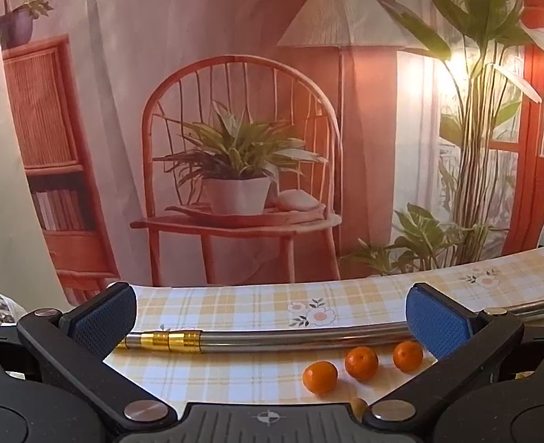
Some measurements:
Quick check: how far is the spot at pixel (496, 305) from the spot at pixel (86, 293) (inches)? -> Roughly 37 inches.
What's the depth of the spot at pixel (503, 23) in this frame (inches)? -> 26 inches.
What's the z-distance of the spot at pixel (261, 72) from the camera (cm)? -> About 75 centimeters.
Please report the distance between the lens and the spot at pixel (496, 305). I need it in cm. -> Roughly 53 centimeters.
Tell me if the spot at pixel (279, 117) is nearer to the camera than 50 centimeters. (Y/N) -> N.
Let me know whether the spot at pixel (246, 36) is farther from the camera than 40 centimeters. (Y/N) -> Y.
